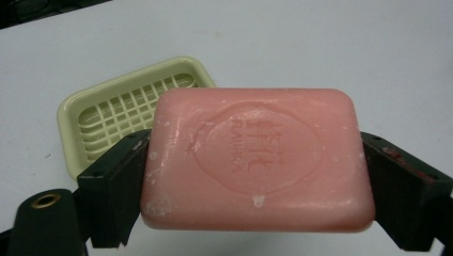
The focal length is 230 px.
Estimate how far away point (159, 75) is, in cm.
20.4
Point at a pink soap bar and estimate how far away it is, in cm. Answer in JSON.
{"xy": [256, 164], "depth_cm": 7.0}
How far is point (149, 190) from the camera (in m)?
0.070
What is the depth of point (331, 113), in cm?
7.7
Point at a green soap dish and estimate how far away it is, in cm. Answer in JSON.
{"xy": [107, 111], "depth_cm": 19.6}
